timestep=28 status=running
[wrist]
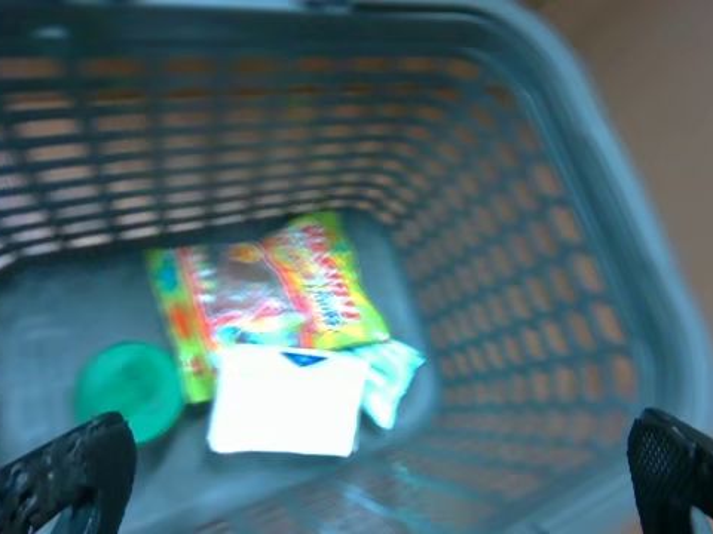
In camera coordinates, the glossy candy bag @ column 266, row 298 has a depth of 42.2 centimeters.
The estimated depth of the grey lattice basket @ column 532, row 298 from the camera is 35.4 centimeters.
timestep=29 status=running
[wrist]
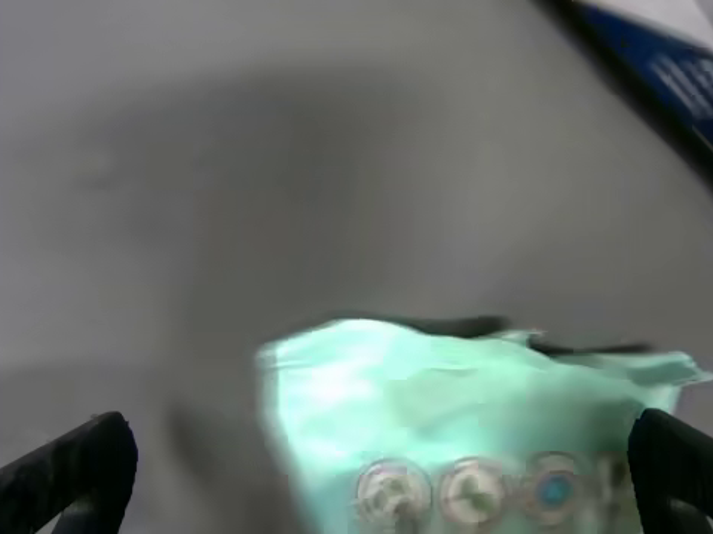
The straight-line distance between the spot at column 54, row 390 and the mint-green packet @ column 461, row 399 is 9.2 centimeters.
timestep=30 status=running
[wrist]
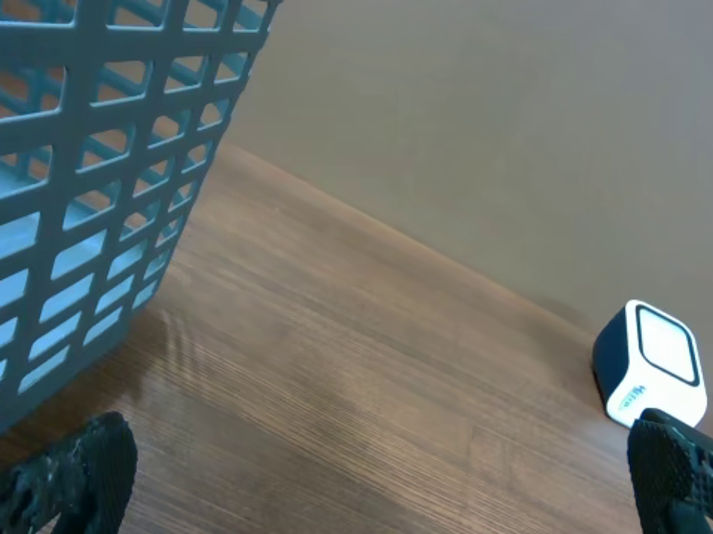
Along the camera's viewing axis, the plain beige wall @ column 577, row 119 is 52.4 centimeters out.
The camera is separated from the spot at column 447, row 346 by 45.7 centimeters.
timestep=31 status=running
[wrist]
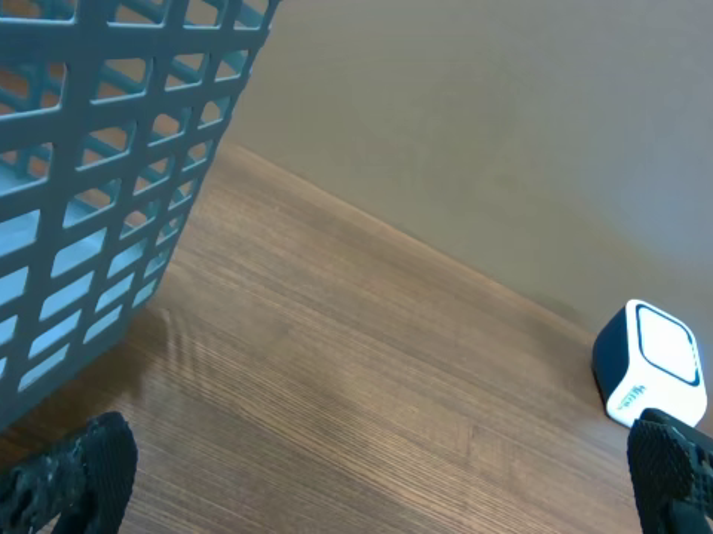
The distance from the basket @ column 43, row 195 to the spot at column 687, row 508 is 17.3 centimeters.
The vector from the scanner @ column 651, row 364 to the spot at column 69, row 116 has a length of 50.3 centimeters.
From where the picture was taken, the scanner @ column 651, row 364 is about 45.2 centimeters away.
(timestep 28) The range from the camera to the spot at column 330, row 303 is 43.2 centimeters.
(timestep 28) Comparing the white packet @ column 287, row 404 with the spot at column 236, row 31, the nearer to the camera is the spot at column 236, row 31.
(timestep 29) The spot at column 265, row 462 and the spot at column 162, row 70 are 8.8 centimeters apart.
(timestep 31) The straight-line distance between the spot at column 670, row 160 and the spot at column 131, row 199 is 55.2 centimeters.
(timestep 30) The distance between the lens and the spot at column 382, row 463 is 31.5 centimeters.
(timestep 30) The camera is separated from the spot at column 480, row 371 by 44.5 centimeters.
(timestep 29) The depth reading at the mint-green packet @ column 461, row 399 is 9.8 centimeters.
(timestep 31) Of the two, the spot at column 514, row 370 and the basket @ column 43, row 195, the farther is the spot at column 514, row 370.
